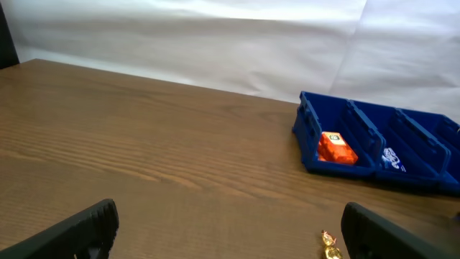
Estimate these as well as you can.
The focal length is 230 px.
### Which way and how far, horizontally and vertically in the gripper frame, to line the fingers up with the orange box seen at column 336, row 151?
16.1 centimetres right / 12.2 centimetres down.

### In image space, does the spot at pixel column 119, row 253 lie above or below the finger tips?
Below.

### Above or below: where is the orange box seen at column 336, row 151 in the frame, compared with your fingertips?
Above.

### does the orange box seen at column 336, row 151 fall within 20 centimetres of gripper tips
No.

